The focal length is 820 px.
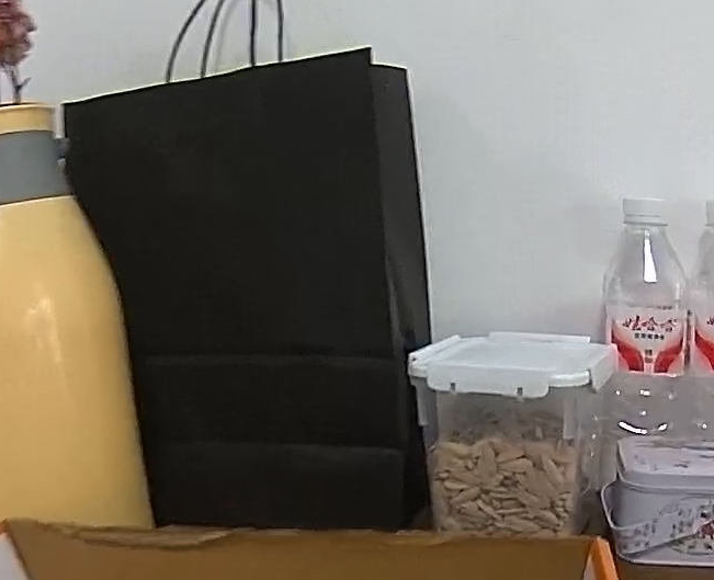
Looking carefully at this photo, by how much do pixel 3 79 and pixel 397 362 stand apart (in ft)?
1.145

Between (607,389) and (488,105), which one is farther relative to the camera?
(488,105)

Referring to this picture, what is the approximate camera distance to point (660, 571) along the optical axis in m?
0.466

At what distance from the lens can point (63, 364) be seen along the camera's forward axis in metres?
0.472

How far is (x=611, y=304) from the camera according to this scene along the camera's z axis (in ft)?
1.853

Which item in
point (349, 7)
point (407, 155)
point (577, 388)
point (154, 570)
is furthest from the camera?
point (349, 7)

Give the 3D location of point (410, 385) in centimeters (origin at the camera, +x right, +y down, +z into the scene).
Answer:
(3.6, 6.4, 54.7)

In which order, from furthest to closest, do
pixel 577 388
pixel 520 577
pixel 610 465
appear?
pixel 610 465
pixel 577 388
pixel 520 577

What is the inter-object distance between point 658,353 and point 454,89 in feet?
0.806

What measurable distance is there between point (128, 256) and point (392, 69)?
0.232 meters

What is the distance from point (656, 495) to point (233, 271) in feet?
1.038

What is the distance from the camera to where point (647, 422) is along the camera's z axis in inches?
21.44

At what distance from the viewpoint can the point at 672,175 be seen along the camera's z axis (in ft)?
1.893

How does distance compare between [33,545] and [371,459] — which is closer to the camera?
[33,545]

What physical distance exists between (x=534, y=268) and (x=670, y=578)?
254 mm

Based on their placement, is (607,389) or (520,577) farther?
(607,389)

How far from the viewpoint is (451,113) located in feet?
2.024

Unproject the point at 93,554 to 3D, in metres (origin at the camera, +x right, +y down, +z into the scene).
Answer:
(-0.144, 0.139, 0.409)

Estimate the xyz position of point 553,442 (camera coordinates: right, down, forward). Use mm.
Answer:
(121, 90, 485)

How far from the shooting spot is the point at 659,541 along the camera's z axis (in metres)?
0.473

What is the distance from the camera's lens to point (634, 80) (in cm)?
57.6

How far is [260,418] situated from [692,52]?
1.380 feet

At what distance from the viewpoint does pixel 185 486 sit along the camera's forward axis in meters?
0.587
